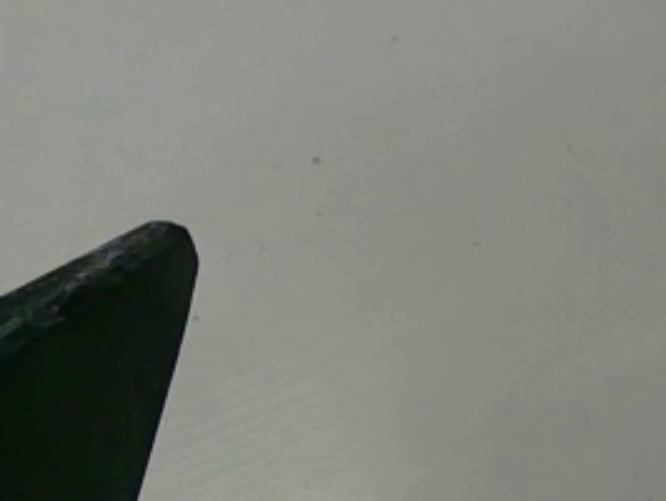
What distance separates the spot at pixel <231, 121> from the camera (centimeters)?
40.3 cm
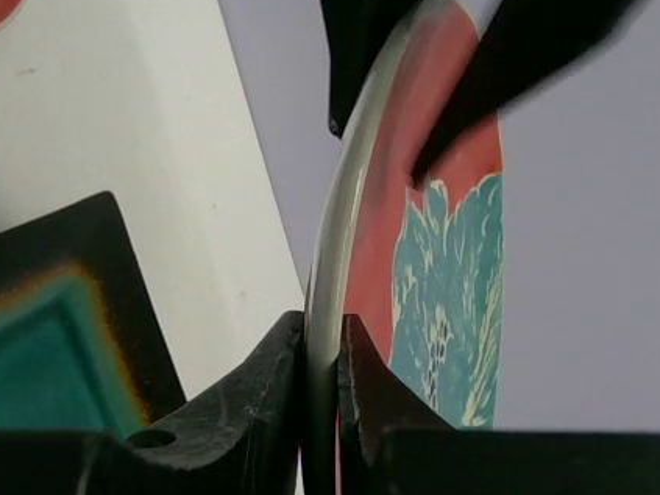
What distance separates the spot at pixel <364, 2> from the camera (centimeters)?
13.9 cm
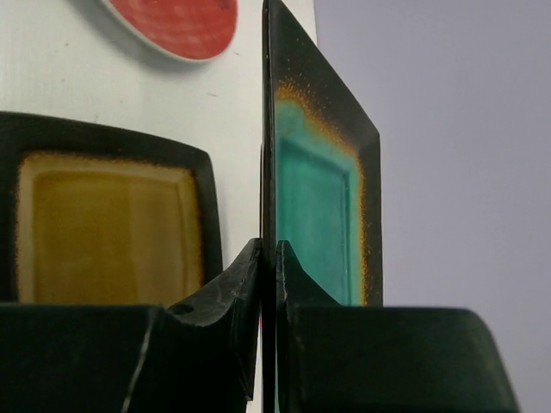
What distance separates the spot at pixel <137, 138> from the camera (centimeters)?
26.6 cm
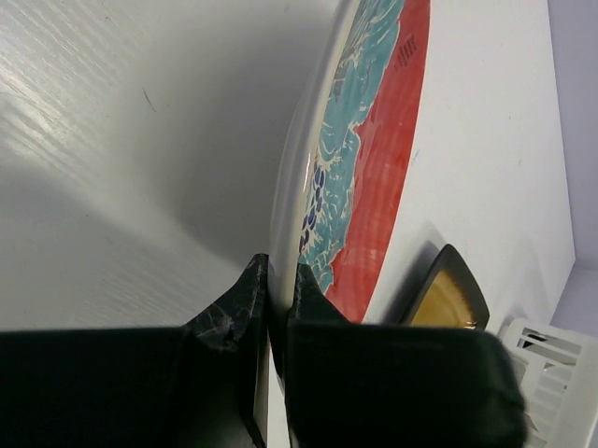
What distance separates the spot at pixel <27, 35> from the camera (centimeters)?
13.7 cm
